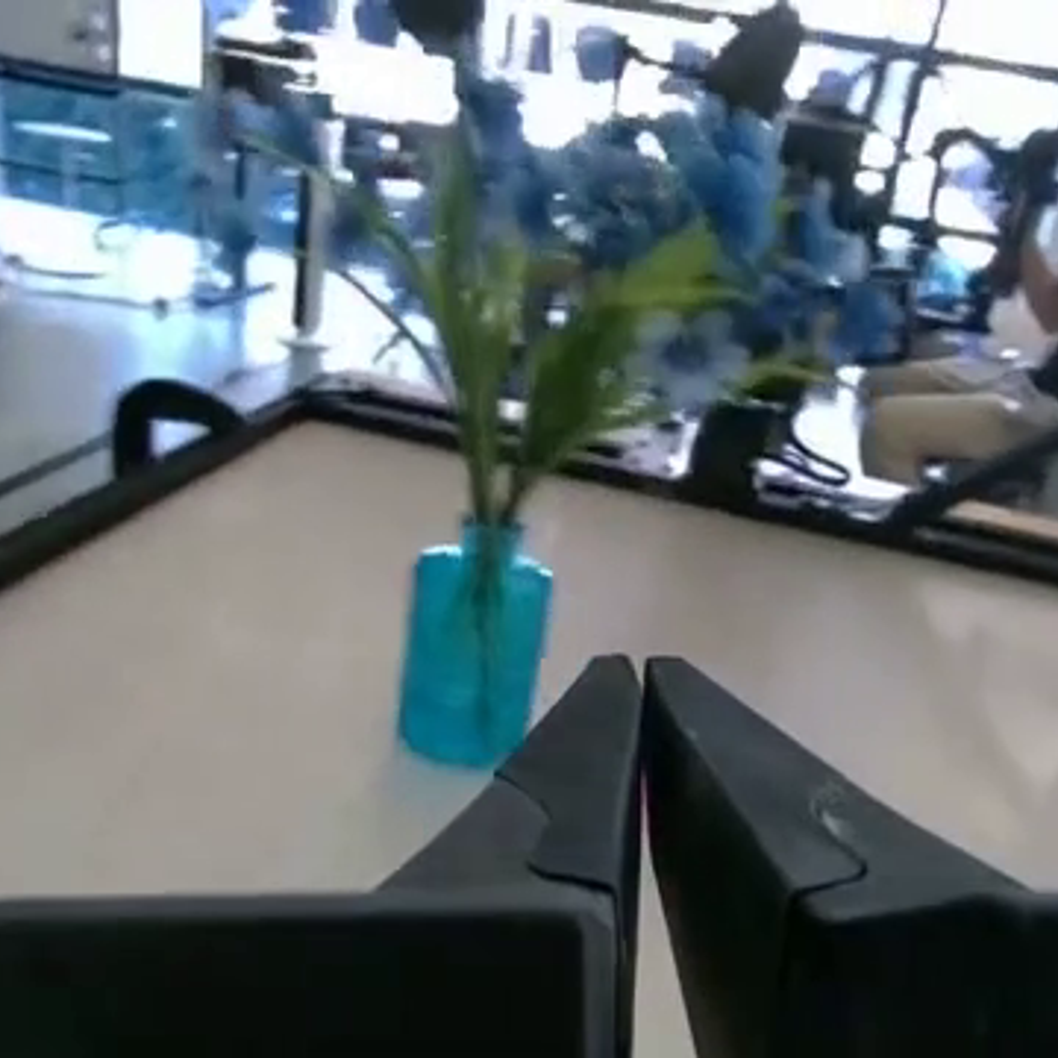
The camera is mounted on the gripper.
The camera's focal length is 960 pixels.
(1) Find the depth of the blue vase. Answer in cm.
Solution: 42.0 centimeters.
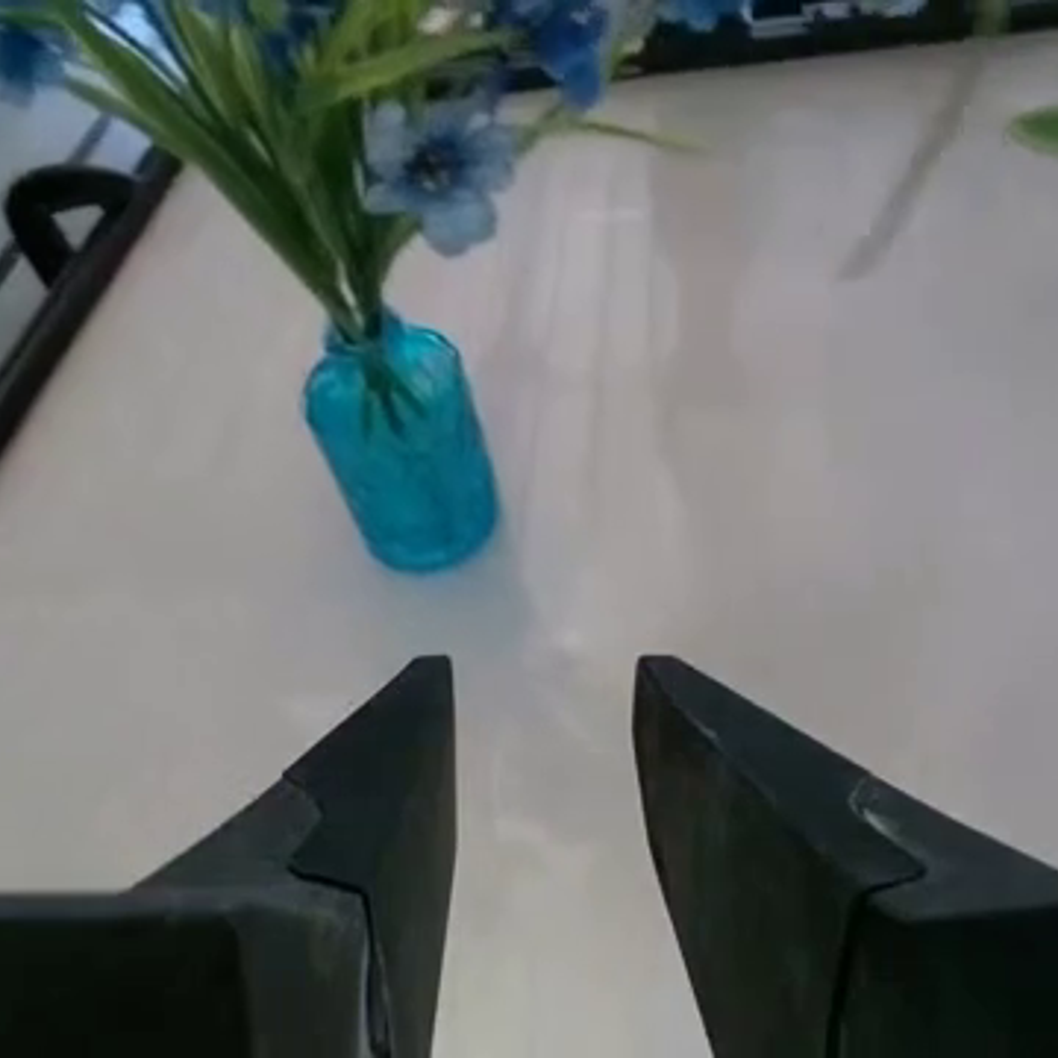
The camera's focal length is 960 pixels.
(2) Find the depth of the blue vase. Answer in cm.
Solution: 36.4 centimeters.
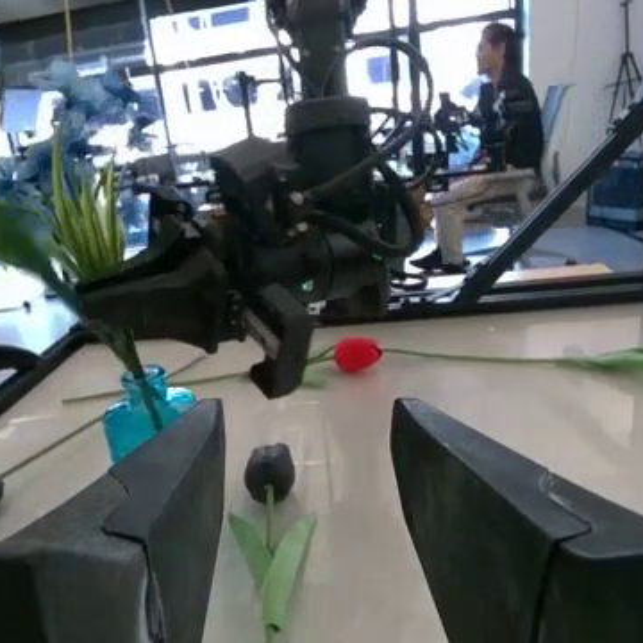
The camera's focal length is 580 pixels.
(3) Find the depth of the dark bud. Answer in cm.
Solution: 39.8 centimeters.
